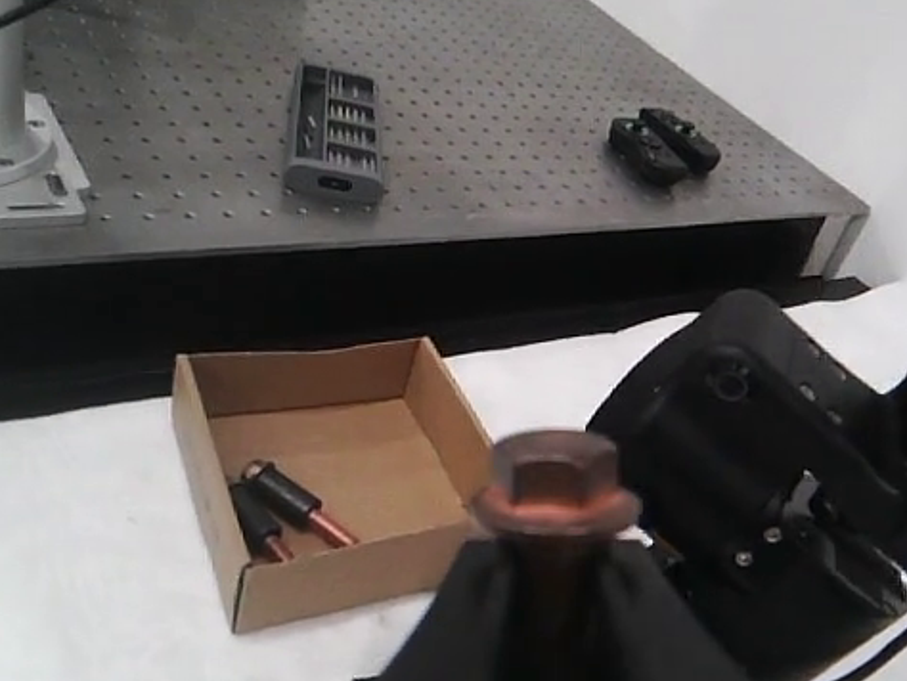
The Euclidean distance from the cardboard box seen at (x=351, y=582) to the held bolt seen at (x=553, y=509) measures 38 centimetres.
